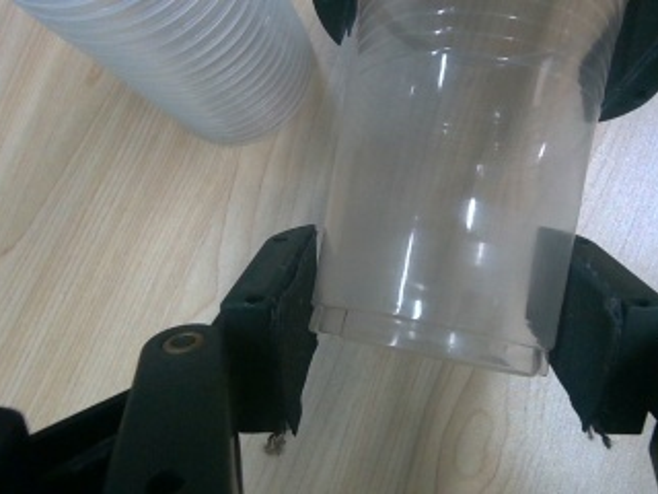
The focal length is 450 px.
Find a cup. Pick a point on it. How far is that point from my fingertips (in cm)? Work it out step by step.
Where the fingertips would meet: at (422, 277), depth ≈ 11.4 cm
Cup: at (473, 97), depth ≈ 7.5 cm
Ahead = object depth - fingertip depth = 7.5 - 11.4 = -3.9 cm
Right of the fingertips ≈ 0.5 cm
Down from the fingertips ≈ -3.3 cm
Distance = √(ahead² + right² + down²) = √((-3.9)² + 0.5² + (-3.3)²) = 5.1 cm
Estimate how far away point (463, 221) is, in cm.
7.6
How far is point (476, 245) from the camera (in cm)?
7.6
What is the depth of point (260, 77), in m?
0.167
